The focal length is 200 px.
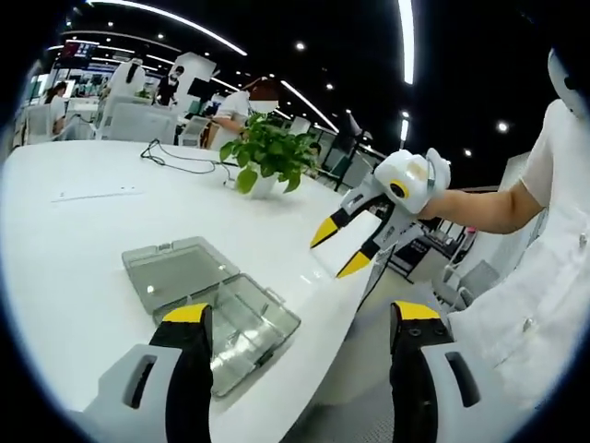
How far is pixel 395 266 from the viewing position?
275.2 centimetres

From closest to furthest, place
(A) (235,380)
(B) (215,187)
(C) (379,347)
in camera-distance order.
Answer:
1. (A) (235,380)
2. (C) (379,347)
3. (B) (215,187)

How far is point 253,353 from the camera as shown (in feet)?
0.686

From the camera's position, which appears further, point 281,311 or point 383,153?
point 383,153

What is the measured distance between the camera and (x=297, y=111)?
531.5 centimetres

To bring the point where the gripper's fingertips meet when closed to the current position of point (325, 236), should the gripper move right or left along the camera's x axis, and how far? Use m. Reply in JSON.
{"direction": "right", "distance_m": 0.033}

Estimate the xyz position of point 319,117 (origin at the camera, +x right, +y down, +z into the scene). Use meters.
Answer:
(0.610, -3.087, 5.241)

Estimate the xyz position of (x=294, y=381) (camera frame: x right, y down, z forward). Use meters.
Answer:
(-0.006, 0.211, 0.191)

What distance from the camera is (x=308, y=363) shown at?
8.95 inches

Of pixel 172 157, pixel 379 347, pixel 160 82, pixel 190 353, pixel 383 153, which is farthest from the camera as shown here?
pixel 383 153

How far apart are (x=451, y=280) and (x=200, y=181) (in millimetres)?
2760

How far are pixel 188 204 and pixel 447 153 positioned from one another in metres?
5.221

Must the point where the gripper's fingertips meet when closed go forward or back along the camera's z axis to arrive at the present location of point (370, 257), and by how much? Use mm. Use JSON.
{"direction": "forward", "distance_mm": 126}

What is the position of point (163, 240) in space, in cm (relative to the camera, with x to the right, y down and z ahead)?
(-25.9, 3.8, 30.6)

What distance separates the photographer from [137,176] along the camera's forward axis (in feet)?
1.446

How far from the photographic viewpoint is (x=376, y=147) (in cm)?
522.1

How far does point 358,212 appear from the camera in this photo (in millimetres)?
261

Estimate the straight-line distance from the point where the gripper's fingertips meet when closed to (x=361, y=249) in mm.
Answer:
152

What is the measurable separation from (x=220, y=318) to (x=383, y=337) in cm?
25.1

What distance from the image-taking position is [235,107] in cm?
134.0

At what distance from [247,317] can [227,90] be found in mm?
5907

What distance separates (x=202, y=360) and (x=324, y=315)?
1.017 ft

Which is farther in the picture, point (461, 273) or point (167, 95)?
point (167, 95)

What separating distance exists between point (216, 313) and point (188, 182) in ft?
1.659

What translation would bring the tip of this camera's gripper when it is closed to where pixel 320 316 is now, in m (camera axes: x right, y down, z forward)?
(0.036, 0.120, 0.216)

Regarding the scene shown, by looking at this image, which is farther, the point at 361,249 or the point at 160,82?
the point at 160,82

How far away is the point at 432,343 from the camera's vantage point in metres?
0.057
